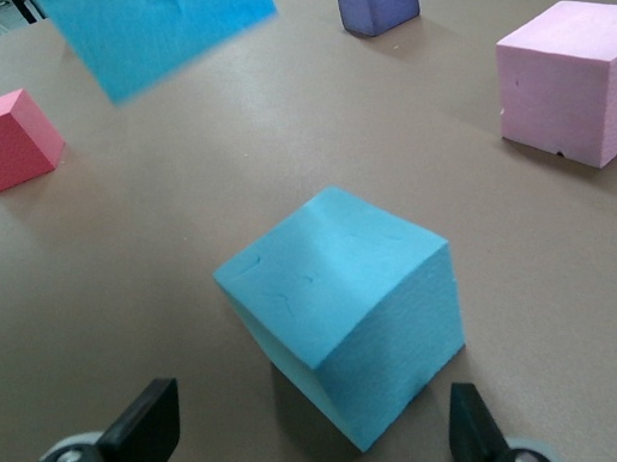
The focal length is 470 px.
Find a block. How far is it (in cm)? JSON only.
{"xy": [344, 293], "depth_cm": 14.8}
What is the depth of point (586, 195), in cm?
23.5
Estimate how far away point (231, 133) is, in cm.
38.9
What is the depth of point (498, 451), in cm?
11.2
